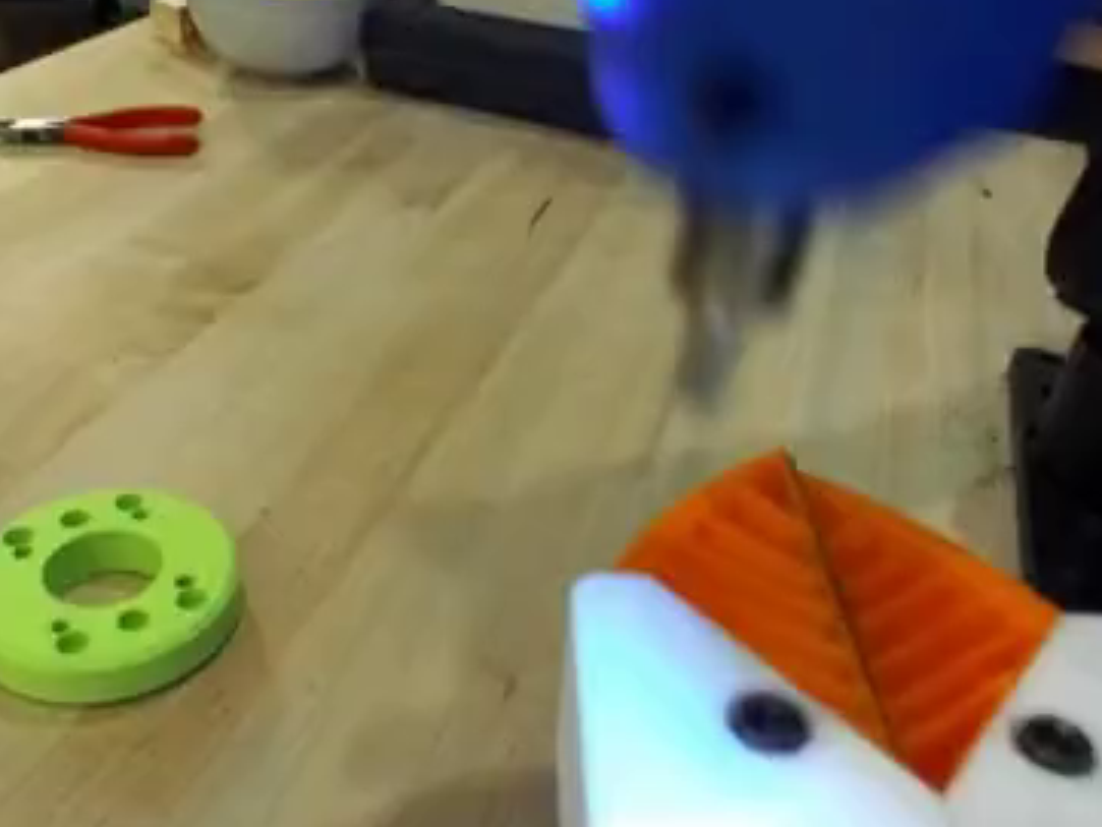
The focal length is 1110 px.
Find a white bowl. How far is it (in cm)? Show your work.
Position in the image: (279, 4)
Edges: (187, 10), (367, 10)
Span in pixels = 367 − 187 = 180 px
Actual span ≈ 13.0 cm
Distance from the camera = focal length × actual span ÷ span in pixels = 1110 × 13.0 ÷ 180 = 80.2 cm
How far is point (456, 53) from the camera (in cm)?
80.6
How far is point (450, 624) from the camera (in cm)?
39.2
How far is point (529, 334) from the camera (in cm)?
56.3
